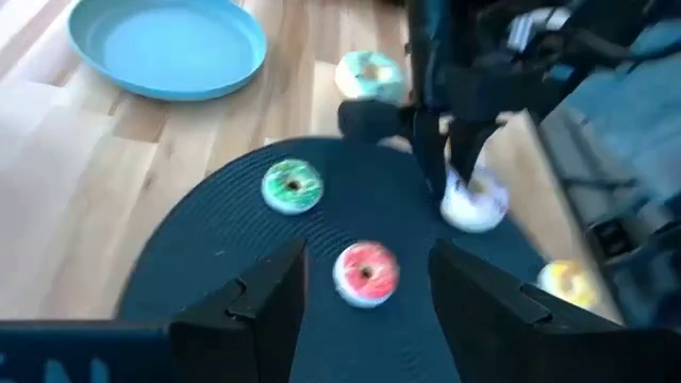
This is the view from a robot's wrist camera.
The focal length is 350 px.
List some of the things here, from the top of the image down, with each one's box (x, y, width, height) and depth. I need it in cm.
- blue plate: [69, 0, 198, 101]; 36.6 cm
- dark blue round placemat: [119, 139, 425, 244]; 27.5 cm
- green toy donut: [262, 160, 61, 55]; 30.1 cm

